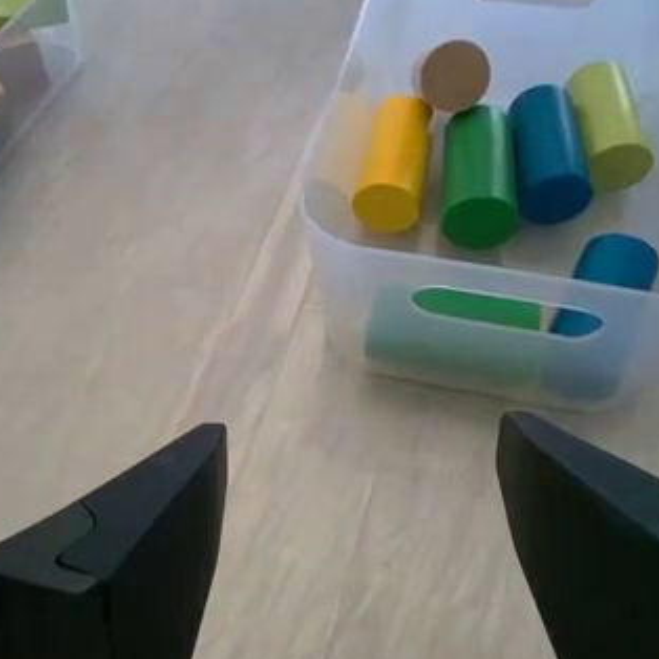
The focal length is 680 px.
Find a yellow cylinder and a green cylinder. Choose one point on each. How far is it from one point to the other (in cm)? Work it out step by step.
Yellow cylinder: at (389, 192), depth: about 28.5 cm
Green cylinder: at (477, 137), depth: about 29.3 cm
Offset across the image: about 4.7 cm
Depth offset = 29.3 - 28.5 = 0.8 cm
Straight-line distance = sqrt(offset across the image^2 + depth offset^2) = sqrt(4.7^2 + 0.8^2) = 4.8 cm
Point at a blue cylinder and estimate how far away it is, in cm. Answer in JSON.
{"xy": [548, 139], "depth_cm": 28.8}
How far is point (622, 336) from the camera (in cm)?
20.5
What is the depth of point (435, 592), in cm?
22.1
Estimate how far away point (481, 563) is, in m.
0.225
